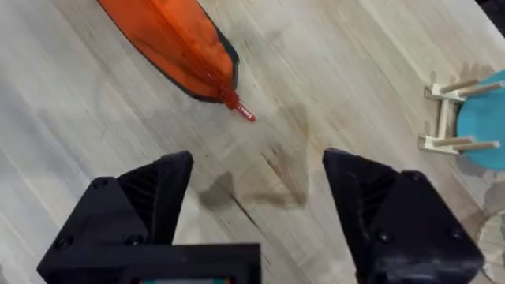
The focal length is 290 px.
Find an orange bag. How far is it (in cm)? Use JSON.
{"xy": [167, 27], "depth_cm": 26.8}
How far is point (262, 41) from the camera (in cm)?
36.6
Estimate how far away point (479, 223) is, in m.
0.371
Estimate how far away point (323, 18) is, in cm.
37.5
